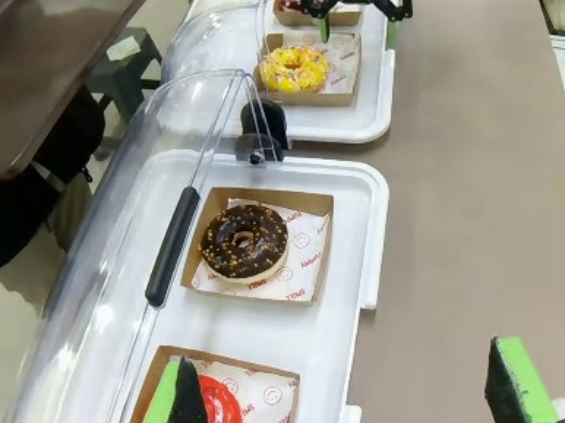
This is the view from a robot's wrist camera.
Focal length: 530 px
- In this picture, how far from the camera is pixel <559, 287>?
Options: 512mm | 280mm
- 512mm
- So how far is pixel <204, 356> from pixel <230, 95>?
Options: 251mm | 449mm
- 251mm
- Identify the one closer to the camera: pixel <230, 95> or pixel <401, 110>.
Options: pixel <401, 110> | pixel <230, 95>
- pixel <230, 95>
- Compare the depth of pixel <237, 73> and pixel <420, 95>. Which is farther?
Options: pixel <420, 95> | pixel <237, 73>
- pixel <420, 95>
